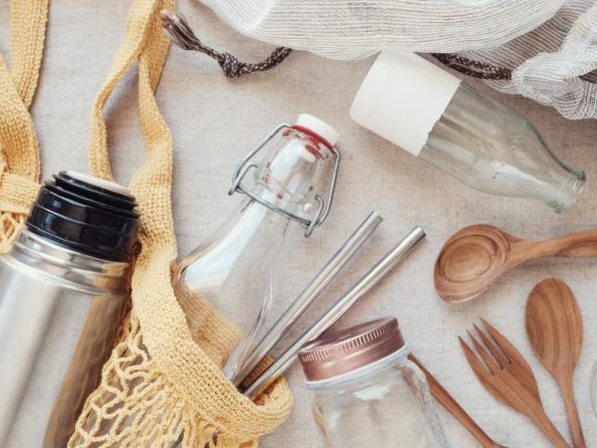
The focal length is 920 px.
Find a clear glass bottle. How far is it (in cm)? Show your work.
Pixel: (264, 231)
Endpoints: (225, 374), (314, 118)
Apparent size = √((314 − 225)² + (374 − 118)²) = 271 px
Actual size ≈ 15.0 cm
Distance from the camera = focal length × actual size ÷ apparent size = 920 × 15.0 ÷ 271 = 50.9 cm
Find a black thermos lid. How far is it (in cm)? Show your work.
Pixel: (86, 216)
Endpoints: (36, 198), (136, 233)
Apparent size = √((136 − 36)² + (233 − 198)²) = 106 px
Actual size ≈ 5.4 cm
Distance from the camera = focal length × actual size ÷ apparent size = 920 × 5.4 ÷ 106 = 46.9 cm
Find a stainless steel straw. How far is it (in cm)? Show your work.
Pixel: (337, 309)
Endpoints: (246, 394), (422, 230)
Apparent size = √((422 − 246)² + (394 − 230)²) = 241 px
Actual size ≈ 13.9 cm
Distance from the camera = focal length × actual size ÷ apparent size = 920 × 13.9 ÷ 241 = 53.1 cm
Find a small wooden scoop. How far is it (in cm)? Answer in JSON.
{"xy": [509, 251], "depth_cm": 53.5}
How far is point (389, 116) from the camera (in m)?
0.506
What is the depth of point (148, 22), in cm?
54.4
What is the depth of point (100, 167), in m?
0.532
